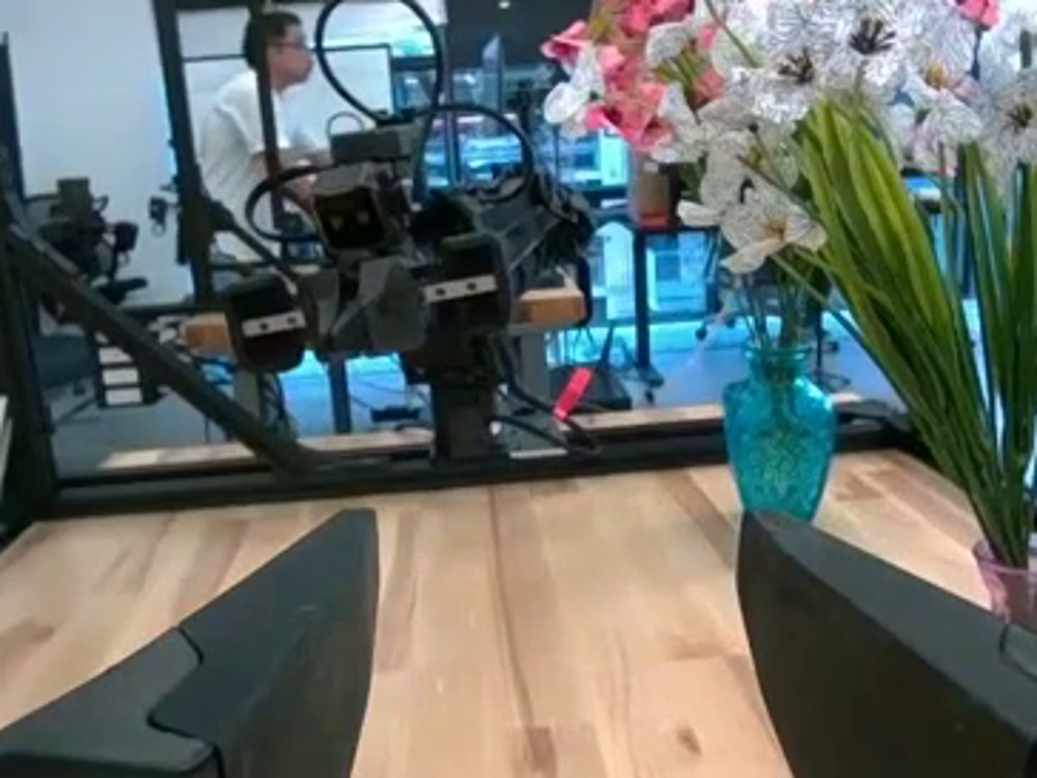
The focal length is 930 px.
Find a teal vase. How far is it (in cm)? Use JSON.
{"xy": [779, 408], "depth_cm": 61.4}
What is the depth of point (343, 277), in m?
0.578
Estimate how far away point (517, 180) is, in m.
0.836
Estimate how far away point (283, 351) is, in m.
0.614
